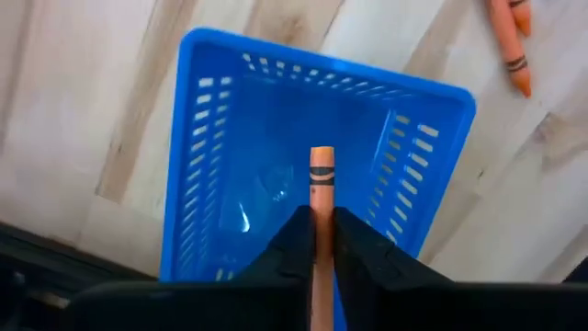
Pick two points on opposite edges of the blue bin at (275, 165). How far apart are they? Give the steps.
True span ≈ 11.4 cm
Edge pixels: (169, 154), (449, 179)
Span in pixels = √((449 - 169)² + (179 - 154)²) = 281 px
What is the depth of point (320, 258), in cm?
9.3
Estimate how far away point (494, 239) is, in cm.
21.0
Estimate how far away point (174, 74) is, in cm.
16.2
